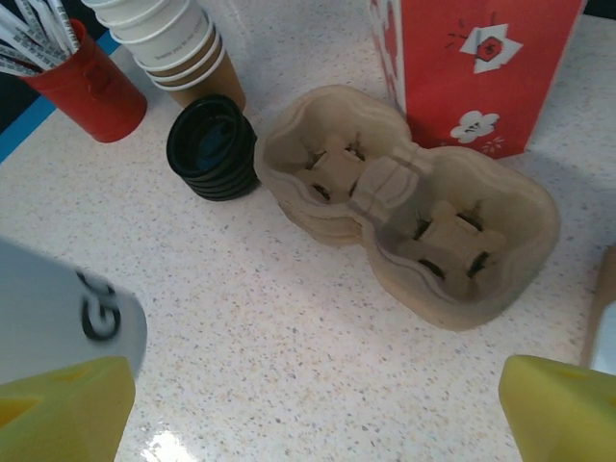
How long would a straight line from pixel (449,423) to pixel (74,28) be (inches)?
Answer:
Best guess: 22.7 inches.
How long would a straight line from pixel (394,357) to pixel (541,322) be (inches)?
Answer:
Best guess: 4.6 inches.
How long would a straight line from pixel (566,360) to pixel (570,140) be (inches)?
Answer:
Best guess: 7.9 inches.
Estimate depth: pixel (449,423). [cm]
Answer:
27.8 centimeters.
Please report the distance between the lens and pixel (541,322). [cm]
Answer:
Around 29.1 centimeters.
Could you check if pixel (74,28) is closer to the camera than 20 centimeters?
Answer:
no
